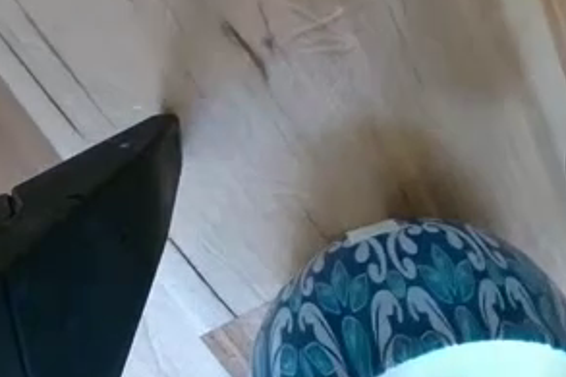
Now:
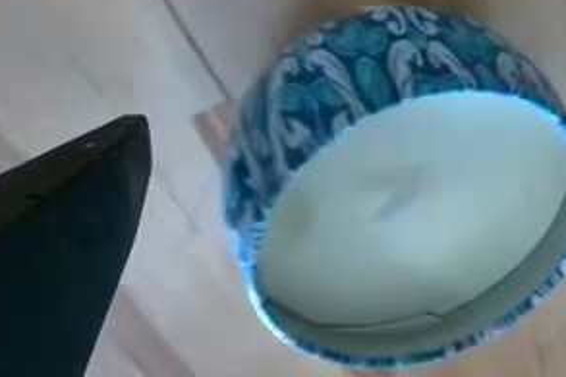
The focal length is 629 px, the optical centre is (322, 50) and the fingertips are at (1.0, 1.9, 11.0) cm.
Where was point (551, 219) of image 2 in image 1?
out of view
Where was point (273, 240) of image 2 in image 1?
out of view
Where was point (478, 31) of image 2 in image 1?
[459, 259]
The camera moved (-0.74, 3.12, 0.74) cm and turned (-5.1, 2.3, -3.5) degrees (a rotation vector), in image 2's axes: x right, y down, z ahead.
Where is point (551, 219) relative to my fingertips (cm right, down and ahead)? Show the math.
In image 1: out of view, so can't triangulate
Estimated depth ≈ 10.8 cm
Right of the camera = (x − centre x) × depth ÷ focal length = (551 − 322) × 10.8 ÷ 629 = 3.9 cm
Down from the camera = (y − centre y) × depth ÷ focal length = (219 − 50) × 10.8 ÷ 629 = 2.9 cm
Offset = (right, down, depth) − fingertips = (3.9, 2.9, 10.8) − (1.0, 1.9, 11.0) = (2.9, 1.0, -0.2) cm
Is that point where the fingertips would close? maybe
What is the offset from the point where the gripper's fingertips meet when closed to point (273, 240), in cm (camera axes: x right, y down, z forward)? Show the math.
In image 1: out of view, so can't triangulate
Estimated depth ≈ 9.7 cm
Right of the camera = (x − centre x) × depth ÷ focal length = (273 − 322) × 9.7 ÷ 629 = -0.8 cm
Down from the camera = (y − centre y) × depth ÷ focal length = (240 − 50) × 9.7 ÷ 629 = 2.9 cm
Offset = (right, down, depth) − fingertips = (-0.8, 2.9, 9.7) − (1.0, 1.9, 11.0) = (-1.8, 1.0, -1.3) cm
Is that point where the fingertips would close? yes
